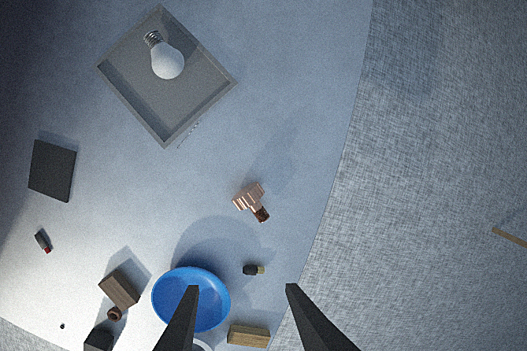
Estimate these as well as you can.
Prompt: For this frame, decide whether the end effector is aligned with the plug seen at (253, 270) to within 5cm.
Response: No

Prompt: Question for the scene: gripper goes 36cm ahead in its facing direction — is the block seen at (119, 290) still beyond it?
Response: No

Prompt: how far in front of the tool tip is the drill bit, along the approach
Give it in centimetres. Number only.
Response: 29.2

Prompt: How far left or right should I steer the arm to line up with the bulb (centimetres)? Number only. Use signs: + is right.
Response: -9.2

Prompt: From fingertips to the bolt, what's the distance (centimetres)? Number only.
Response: 25.5

